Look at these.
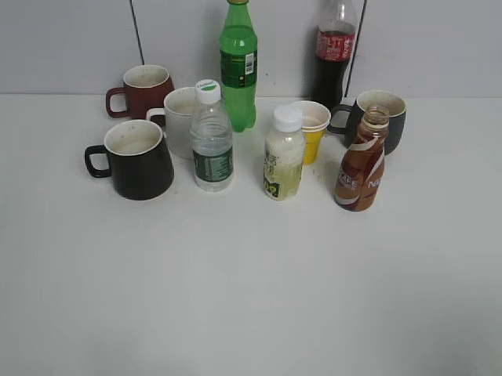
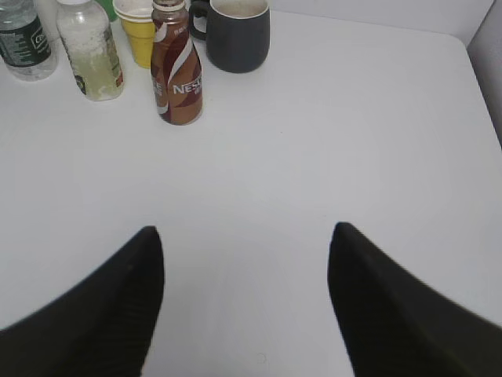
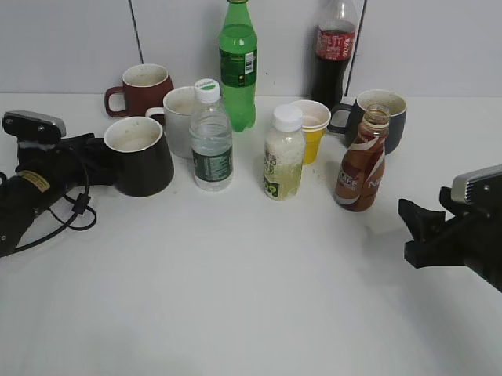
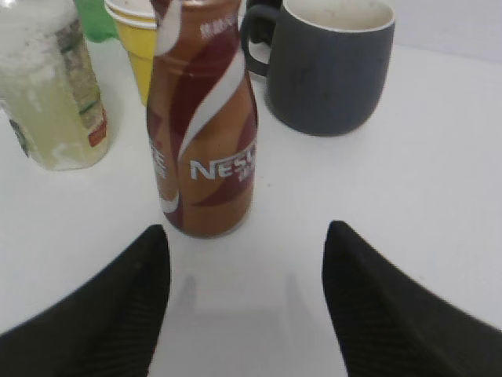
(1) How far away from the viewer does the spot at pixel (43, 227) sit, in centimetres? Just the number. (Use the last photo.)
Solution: 22.3
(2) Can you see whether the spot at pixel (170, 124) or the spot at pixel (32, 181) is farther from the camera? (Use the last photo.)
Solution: spot at pixel (32, 181)
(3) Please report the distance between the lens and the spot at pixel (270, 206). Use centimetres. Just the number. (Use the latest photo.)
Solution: 24.4
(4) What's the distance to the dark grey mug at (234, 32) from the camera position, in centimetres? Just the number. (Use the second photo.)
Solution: 48.9
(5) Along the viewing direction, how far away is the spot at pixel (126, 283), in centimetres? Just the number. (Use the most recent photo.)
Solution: 8.5
